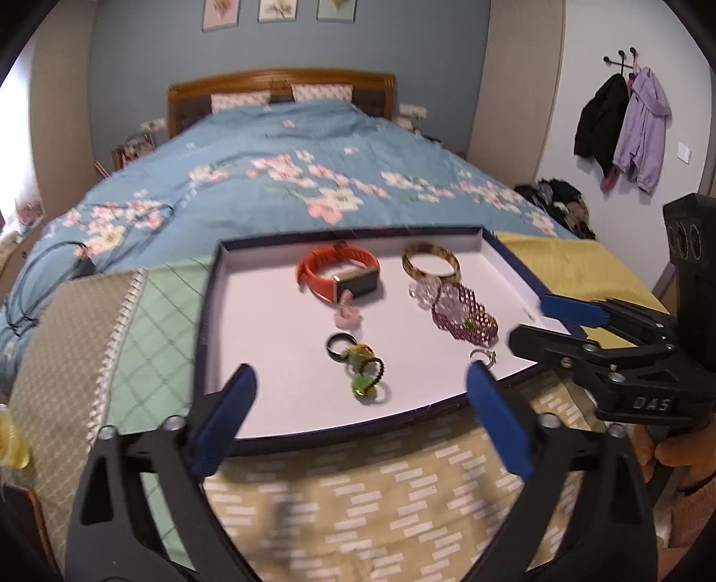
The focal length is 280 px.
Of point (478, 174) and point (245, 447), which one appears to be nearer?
point (245, 447)

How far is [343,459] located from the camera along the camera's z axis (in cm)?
13.5

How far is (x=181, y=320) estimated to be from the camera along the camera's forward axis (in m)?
0.19

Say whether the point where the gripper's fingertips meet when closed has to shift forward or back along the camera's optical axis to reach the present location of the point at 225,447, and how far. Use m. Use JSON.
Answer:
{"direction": "back", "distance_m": 0.057}

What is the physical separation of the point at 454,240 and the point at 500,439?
26.5cm

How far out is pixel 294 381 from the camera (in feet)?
0.56

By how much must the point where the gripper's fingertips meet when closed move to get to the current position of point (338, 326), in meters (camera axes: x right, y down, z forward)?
(-0.017, -0.006, 0.077)

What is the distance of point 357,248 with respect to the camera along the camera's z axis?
0.861 ft

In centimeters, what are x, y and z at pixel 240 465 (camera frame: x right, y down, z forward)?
(-6.8, 10.0, 12.1)

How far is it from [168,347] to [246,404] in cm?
13.0

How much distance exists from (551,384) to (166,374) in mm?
299

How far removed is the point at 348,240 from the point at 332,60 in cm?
217.4

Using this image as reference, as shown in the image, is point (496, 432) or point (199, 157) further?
point (199, 157)

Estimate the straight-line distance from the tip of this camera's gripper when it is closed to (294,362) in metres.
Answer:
0.07

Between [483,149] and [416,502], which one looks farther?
[483,149]

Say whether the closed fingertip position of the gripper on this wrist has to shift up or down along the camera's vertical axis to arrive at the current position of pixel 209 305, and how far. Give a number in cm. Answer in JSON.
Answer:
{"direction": "up", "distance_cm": 2.2}

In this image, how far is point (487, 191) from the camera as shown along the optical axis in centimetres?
81.4

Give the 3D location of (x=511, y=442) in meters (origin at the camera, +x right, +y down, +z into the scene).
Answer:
(0.048, 0.049, 0.068)

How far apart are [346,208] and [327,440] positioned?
0.45 m

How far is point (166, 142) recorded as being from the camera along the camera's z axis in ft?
5.28

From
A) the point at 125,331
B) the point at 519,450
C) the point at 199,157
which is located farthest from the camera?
the point at 199,157

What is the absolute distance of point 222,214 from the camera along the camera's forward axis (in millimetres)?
431

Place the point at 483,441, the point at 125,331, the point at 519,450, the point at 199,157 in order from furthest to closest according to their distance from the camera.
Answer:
the point at 199,157 → the point at 125,331 → the point at 483,441 → the point at 519,450

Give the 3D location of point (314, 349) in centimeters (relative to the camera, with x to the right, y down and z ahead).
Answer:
(-3.3, 4.4, 19.1)

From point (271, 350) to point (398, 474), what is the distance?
0.388 feet

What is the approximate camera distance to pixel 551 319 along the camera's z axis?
22.4 centimetres

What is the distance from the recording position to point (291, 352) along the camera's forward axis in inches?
7.36
